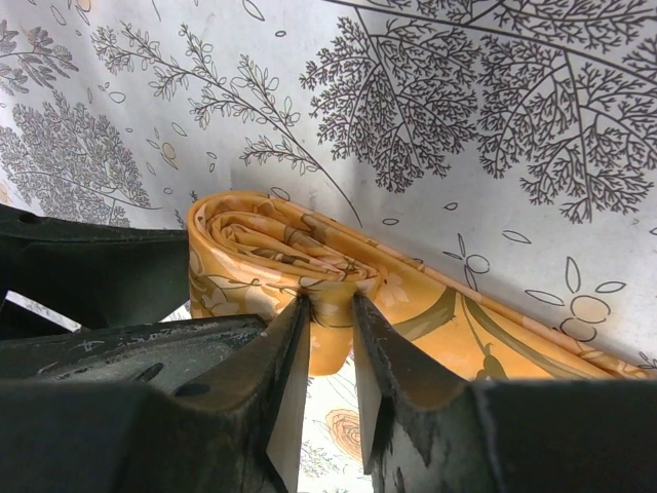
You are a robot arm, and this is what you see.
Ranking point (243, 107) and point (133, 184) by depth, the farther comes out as point (133, 184).
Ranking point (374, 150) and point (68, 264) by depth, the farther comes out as point (68, 264).
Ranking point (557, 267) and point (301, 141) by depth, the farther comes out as point (301, 141).
